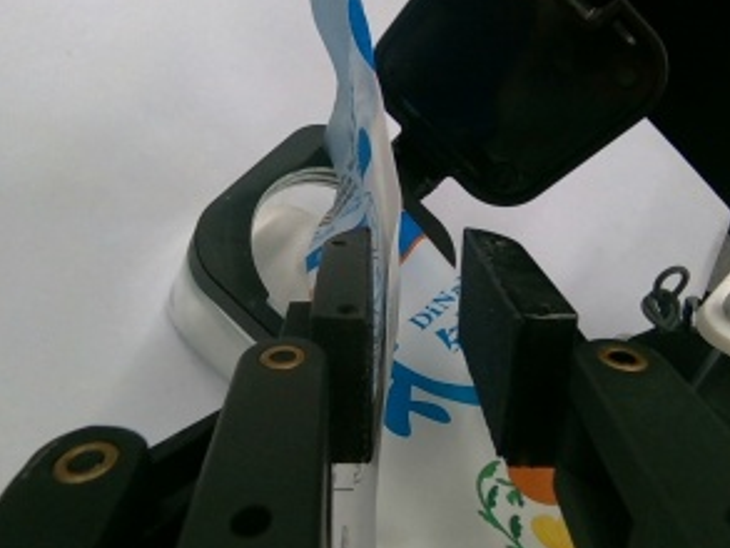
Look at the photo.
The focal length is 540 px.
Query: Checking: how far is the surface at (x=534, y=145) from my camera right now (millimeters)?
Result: 171
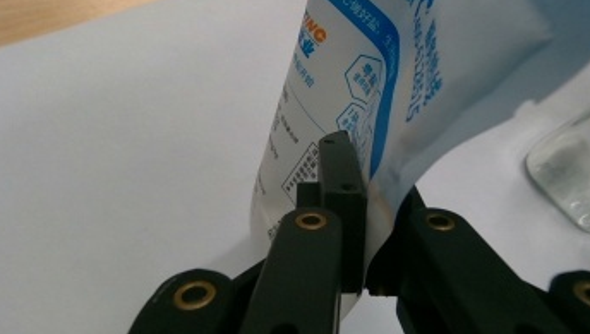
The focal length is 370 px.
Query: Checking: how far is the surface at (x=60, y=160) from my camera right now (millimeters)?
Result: 209
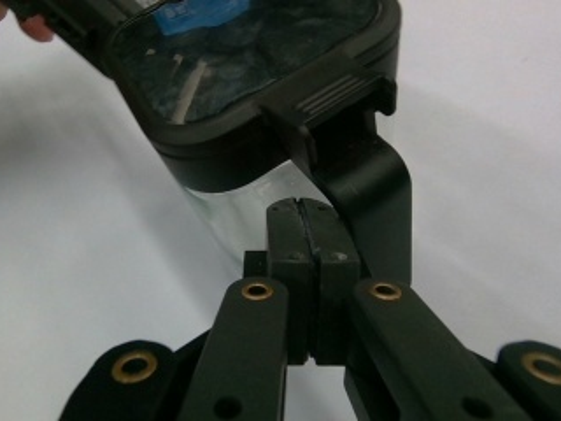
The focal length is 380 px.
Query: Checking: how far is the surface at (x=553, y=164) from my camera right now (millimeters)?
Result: 161
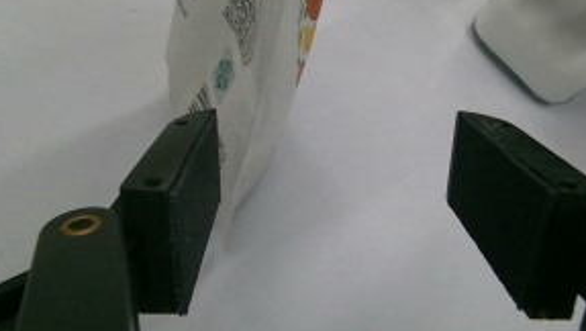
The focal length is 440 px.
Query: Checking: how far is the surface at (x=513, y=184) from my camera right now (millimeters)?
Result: 82
